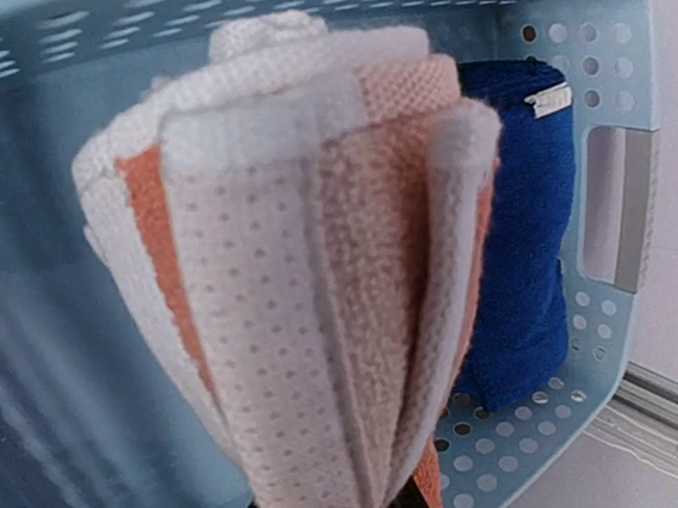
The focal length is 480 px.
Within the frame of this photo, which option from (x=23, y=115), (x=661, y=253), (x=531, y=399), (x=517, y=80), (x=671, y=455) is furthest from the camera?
(x=671, y=455)

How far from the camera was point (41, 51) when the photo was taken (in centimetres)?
8.3

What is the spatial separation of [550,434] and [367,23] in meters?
0.216

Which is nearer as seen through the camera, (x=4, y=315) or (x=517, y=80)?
(x=4, y=315)

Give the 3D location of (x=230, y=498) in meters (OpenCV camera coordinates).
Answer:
(-0.051, 0.118, 0.205)

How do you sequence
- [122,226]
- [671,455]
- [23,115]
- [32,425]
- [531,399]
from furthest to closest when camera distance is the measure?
[671,455] → [531,399] → [32,425] → [23,115] → [122,226]

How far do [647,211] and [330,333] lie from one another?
0.685 feet

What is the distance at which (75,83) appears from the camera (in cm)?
12.3

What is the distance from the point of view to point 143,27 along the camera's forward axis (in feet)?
0.317

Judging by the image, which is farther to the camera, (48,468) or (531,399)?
(531,399)

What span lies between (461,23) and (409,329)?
0.191 m

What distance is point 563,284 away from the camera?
0.811 feet

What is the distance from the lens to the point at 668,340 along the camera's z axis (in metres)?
0.306

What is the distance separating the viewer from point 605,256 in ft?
0.770

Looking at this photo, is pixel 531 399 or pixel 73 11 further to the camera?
pixel 531 399

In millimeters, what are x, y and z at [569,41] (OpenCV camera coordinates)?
(110, -99, 192)

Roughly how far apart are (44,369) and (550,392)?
246 mm

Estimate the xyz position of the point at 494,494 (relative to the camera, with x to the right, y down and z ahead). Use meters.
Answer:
(0.072, 0.113, 0.196)

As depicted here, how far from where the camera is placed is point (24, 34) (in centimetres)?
6.3

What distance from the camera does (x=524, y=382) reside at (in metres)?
0.219

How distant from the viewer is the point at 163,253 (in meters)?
0.054

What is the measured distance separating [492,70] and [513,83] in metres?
0.020

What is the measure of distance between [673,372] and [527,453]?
20.5cm
